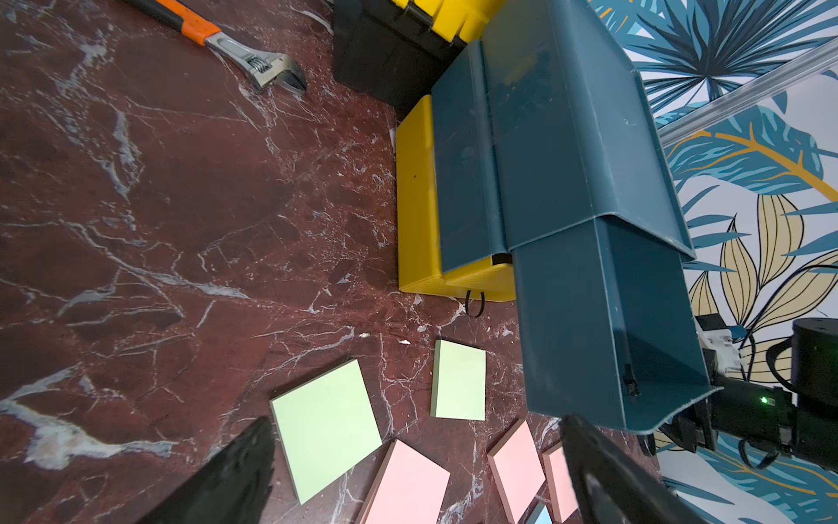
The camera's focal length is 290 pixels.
> In the camera's view, which way would the pink note near x=513, y=457 need to slide to line up with the green sticky note near x=327, y=426: left or right? Answer in JSON.
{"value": "left"}
> If an editor dragged the two together until they overlapped, respecting occlusion by depth, which of the pink note near x=513, y=457 or the green sticky note near x=327, y=426 would stay fully visible? Answer in JSON.
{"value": "the green sticky note"}
> From the camera's viewpoint, on which side of the pink note near x=513, y=457 is the green sticky note near x=327, y=426 not located: left or right? Answer in JSON.
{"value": "right"}
> If the camera focused exactly on the green sticky note near x=327, y=426, would the pink note near x=513, y=457 be blurred because it lies in front of the focus or behind the focus? Answer in JSON.
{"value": "behind the focus"}
